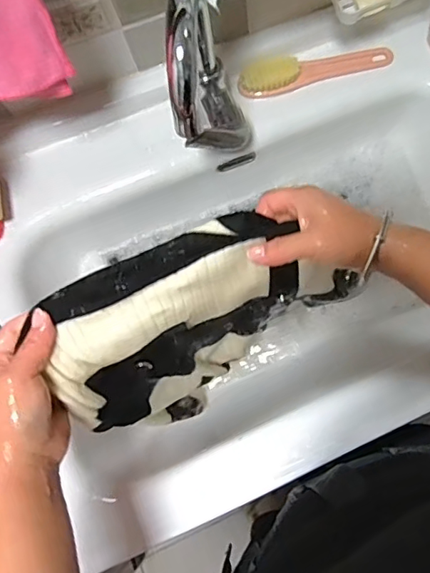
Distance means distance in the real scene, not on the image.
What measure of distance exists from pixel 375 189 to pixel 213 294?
15.17 inches

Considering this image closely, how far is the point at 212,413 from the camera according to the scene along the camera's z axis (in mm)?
666

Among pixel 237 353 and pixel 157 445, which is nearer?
pixel 237 353

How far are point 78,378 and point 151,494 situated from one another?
0.205 meters

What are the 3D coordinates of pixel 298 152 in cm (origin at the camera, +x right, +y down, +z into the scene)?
(12.3, -19.4, 72.3)

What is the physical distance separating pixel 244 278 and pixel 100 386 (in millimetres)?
143

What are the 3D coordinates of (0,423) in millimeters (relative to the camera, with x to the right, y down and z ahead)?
(-141, 92, 380)

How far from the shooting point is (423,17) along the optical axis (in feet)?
2.104

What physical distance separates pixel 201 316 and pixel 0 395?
0.513 feet

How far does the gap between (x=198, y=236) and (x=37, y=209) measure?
0.299 metres

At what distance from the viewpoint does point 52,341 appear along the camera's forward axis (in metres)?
0.411

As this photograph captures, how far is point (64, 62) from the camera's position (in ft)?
1.474

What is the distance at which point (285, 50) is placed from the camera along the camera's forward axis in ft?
2.168

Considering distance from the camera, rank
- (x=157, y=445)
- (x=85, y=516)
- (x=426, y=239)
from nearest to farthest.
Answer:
(x=426, y=239)
(x=85, y=516)
(x=157, y=445)

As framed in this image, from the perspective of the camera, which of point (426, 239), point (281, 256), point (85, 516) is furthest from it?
point (85, 516)

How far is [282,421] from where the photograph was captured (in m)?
0.597

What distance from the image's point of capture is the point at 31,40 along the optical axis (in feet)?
1.353

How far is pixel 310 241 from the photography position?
1.302ft

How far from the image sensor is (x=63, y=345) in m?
0.414

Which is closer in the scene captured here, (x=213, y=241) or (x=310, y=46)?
(x=213, y=241)

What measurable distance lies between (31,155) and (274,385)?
1.350 feet

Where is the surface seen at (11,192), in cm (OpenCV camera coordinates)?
(-23.4, -11.4, 65.1)

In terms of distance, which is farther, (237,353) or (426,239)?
(237,353)
